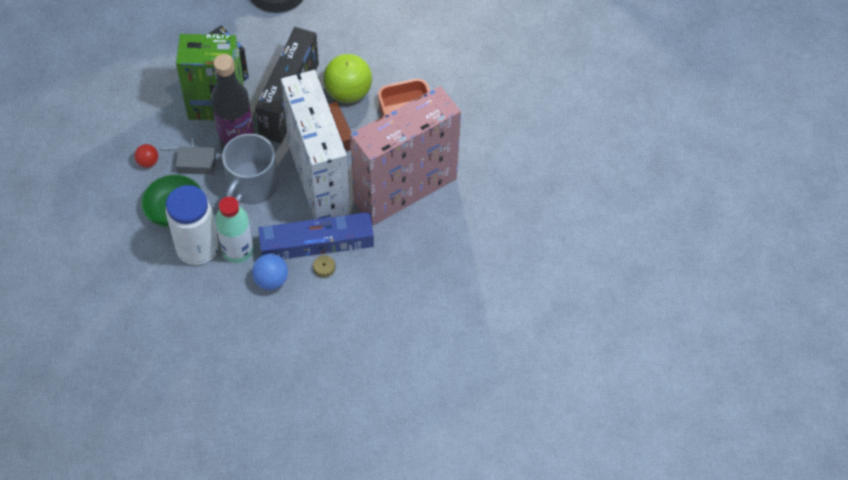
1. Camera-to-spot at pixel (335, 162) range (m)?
2.25
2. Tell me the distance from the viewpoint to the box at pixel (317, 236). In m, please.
2.35
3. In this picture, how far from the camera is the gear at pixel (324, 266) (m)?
2.35
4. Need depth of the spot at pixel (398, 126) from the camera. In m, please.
2.26
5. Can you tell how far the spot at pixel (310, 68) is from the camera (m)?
2.52
